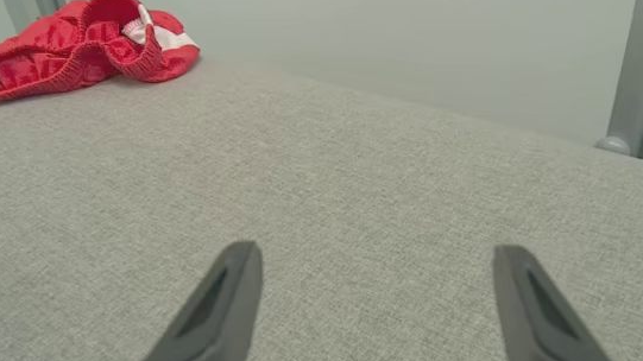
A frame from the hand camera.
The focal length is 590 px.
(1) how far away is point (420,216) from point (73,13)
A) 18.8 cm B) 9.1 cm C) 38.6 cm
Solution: C
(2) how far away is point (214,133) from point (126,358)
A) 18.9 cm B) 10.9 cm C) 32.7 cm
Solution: A
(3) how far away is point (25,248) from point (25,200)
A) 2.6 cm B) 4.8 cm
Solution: B
